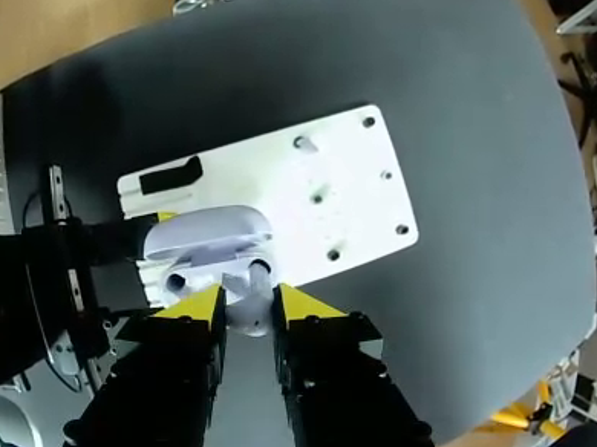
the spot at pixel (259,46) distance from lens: 0.328m
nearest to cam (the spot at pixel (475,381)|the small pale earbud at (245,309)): the small pale earbud at (245,309)
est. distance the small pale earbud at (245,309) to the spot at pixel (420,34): 0.404m
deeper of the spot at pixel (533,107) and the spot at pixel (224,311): the spot at pixel (533,107)
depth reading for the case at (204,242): 0.118m
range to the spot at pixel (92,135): 0.310m
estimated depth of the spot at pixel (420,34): 0.350m
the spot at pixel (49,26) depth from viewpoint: 0.952m
